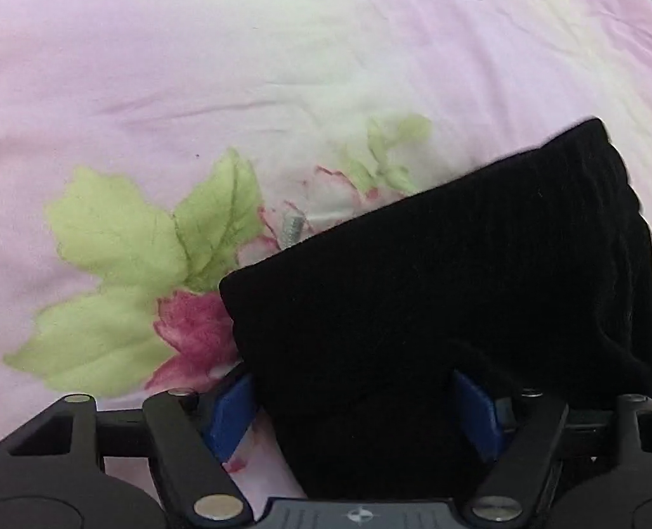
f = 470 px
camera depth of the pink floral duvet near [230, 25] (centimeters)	18
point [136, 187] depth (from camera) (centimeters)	14
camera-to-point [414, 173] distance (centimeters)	21
